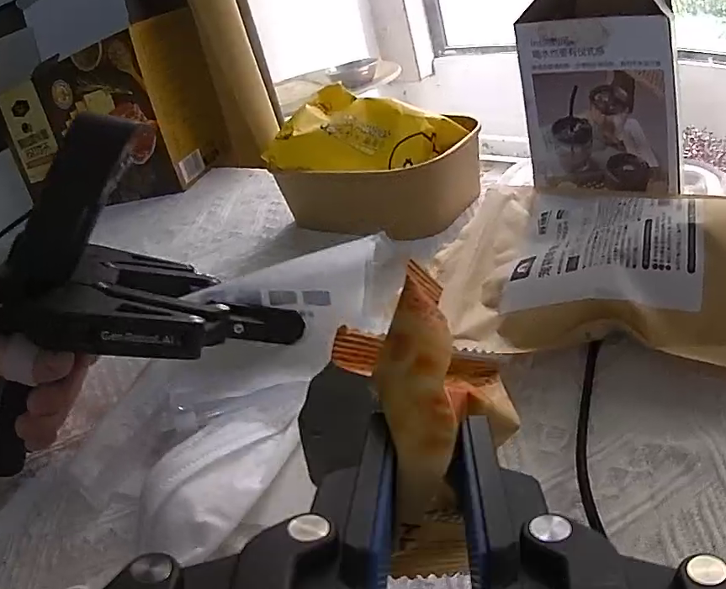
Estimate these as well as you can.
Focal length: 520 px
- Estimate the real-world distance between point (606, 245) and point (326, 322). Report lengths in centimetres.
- 14.2 centimetres
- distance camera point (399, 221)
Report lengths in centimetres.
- 35.8 centimetres
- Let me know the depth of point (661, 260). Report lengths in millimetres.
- 196 millimetres
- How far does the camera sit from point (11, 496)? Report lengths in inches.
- 9.7 inches
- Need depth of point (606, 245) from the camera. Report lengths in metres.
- 0.214 metres
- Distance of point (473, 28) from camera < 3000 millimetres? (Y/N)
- Y
